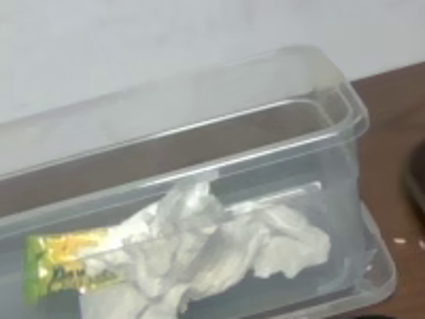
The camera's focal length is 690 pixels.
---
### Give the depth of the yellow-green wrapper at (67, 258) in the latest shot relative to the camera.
Looks like 13.6 inches.

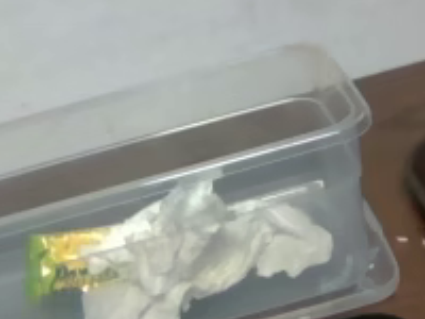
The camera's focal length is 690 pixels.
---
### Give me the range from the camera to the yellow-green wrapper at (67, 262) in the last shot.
Roughly 13.8 inches from the viewpoint.

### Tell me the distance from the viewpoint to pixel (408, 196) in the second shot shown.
Maybe 17.2 inches.

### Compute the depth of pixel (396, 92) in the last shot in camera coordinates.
Depth: 22.7 inches.

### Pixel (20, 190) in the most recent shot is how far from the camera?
I'd estimate 18.1 inches.

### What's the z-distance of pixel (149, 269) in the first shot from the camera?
Close to 13.9 inches.

